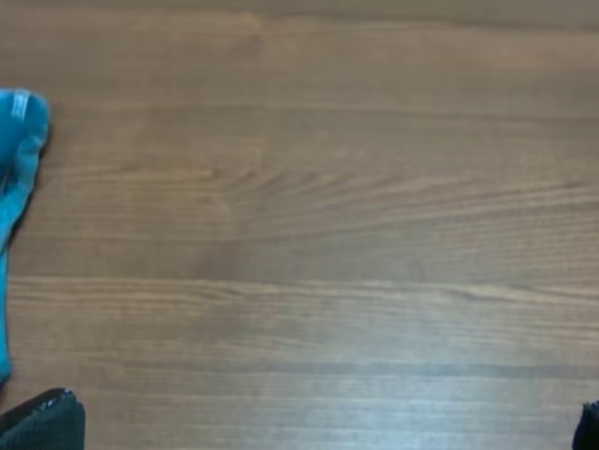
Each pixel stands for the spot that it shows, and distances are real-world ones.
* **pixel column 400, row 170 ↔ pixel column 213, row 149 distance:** 7.4 in
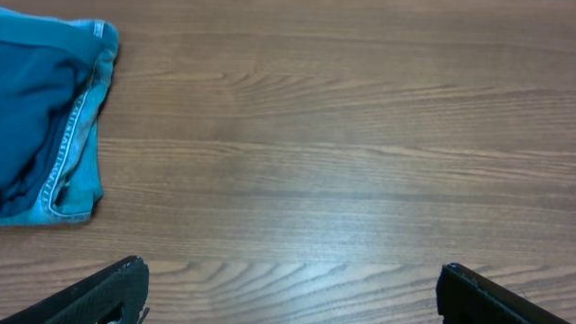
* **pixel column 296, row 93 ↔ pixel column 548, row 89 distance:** 16.7 in
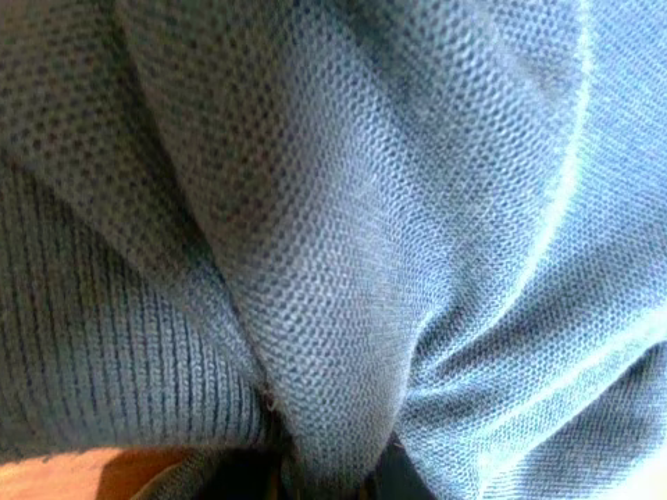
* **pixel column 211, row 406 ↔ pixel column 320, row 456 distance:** 0.7 in
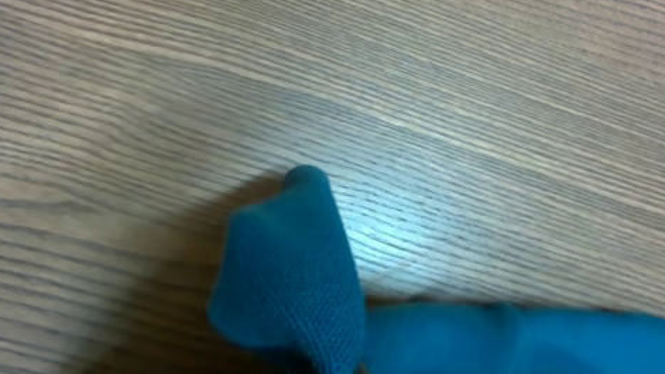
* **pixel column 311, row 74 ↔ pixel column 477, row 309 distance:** 6.2 in
